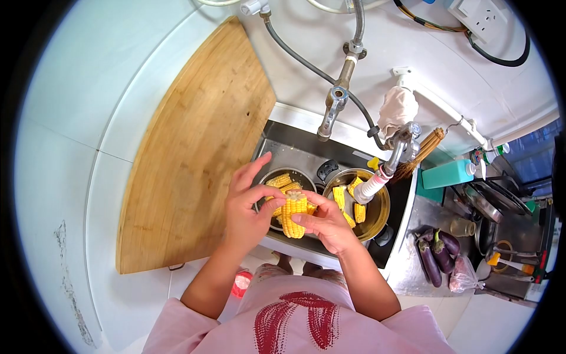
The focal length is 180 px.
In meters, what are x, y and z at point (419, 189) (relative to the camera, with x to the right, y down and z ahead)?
(0.470, 0.047, 0.545)

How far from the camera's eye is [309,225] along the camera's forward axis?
10.24 inches

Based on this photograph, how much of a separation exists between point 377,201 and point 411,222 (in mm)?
175

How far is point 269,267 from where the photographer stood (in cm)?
69.0

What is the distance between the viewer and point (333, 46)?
1.017ft

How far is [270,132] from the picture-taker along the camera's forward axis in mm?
785

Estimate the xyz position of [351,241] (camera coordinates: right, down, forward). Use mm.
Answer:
(96, 103, 267)

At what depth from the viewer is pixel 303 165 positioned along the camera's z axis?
75.4 cm

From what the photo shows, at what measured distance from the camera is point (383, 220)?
59.1 centimetres

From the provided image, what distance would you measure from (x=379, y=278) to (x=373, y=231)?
0.356m

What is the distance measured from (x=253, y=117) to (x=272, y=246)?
39.3 cm

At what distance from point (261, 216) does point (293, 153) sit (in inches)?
21.56

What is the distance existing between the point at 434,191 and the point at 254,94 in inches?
28.52

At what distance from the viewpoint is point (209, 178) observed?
15.80 inches

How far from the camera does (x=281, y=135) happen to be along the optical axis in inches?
30.67

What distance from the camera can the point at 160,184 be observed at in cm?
26.3

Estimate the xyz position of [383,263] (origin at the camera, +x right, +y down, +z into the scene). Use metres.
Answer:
(0.317, 0.298, 0.520)
